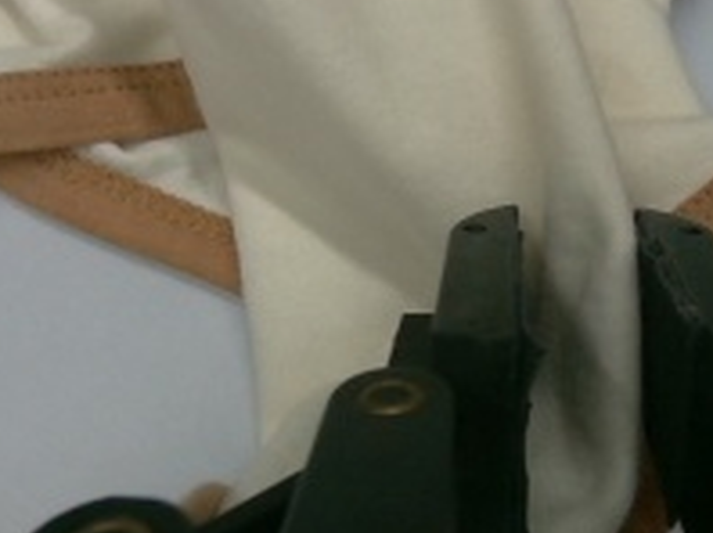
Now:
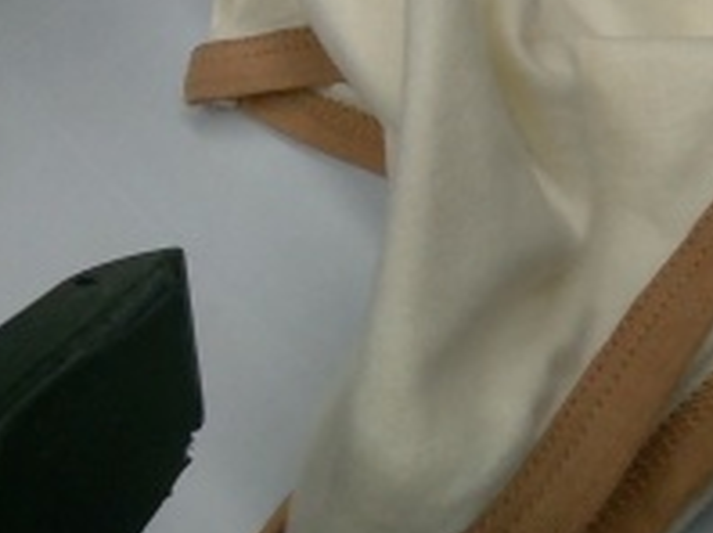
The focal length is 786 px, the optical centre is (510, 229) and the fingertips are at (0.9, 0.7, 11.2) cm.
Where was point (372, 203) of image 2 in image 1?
[162, 306]
